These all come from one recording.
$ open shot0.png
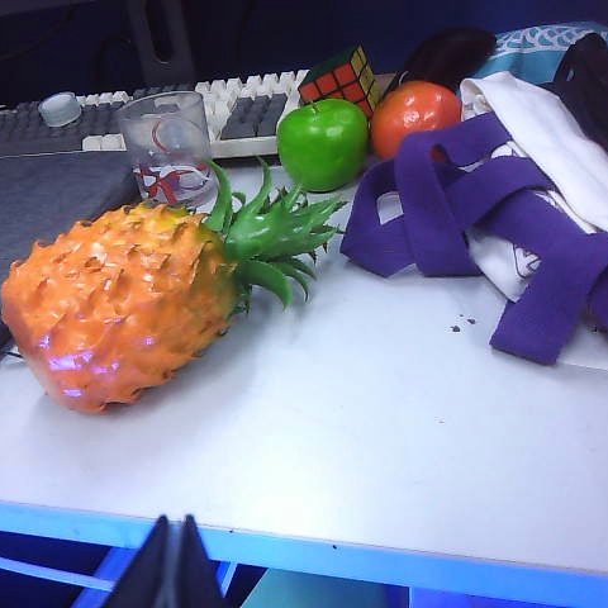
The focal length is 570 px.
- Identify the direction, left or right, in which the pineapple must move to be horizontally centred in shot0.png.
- right
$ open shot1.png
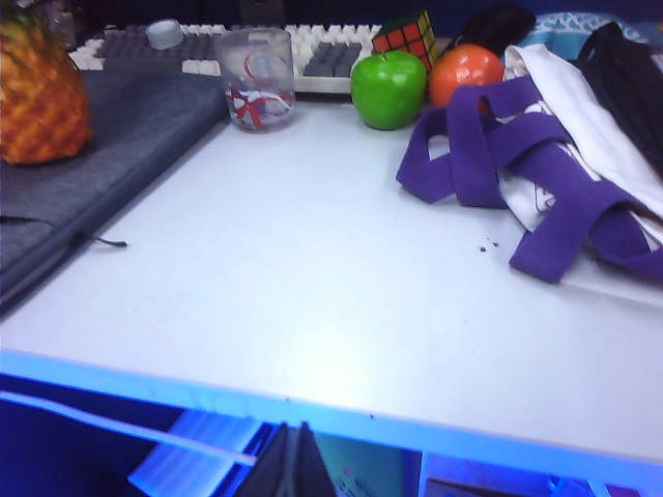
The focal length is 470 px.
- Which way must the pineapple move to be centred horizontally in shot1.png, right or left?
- right
